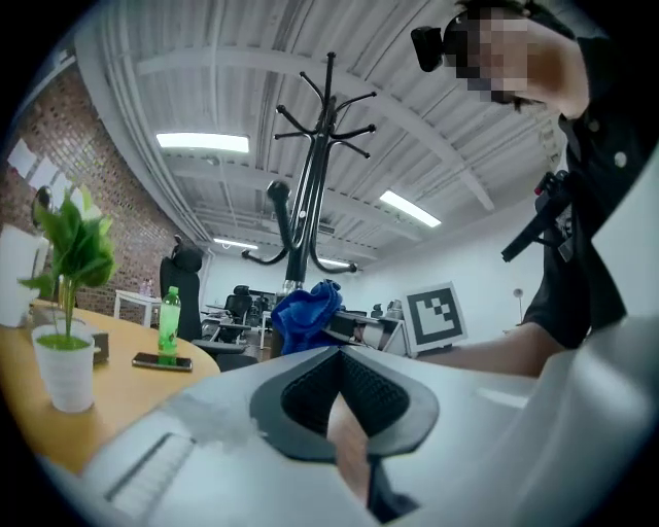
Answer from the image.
<question>Of the two, the surface at [440, 205] and the surface at [322, 240], which is closest to the camera?</question>
<answer>Of the surface at [322, 240] and the surface at [440, 205], the one nearer the lens is the surface at [440, 205].</answer>
<question>Which has the larger depth value, the surface at [232, 140] or the surface at [252, 220]?</question>
<answer>For the surface at [232, 140] versus the surface at [252, 220], the deeper object is the surface at [252, 220].</answer>
<question>What's nearer the camera in this picture, the surface at [344, 162] or the surface at [427, 210]?</question>
<answer>The nearer to the camera, of the surface at [344, 162] and the surface at [427, 210], is the surface at [344, 162].</answer>
